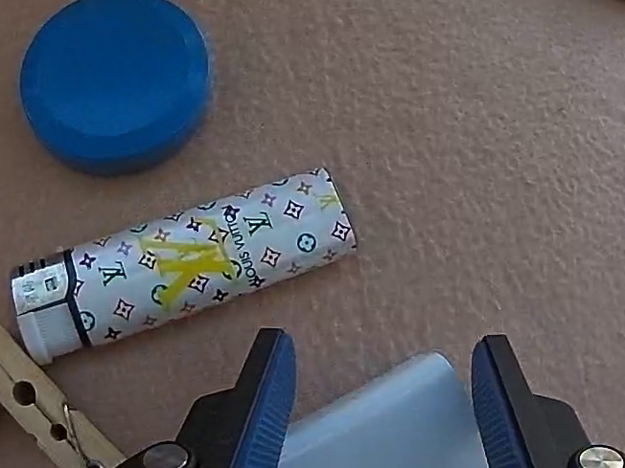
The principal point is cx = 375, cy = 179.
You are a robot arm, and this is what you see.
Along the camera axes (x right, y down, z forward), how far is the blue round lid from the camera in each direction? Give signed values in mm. [-66, -27, 132]
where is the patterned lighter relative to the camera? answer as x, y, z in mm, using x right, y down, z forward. [-43, 17, 125]
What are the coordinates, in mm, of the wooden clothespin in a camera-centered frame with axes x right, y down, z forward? [-72, 46, 105]
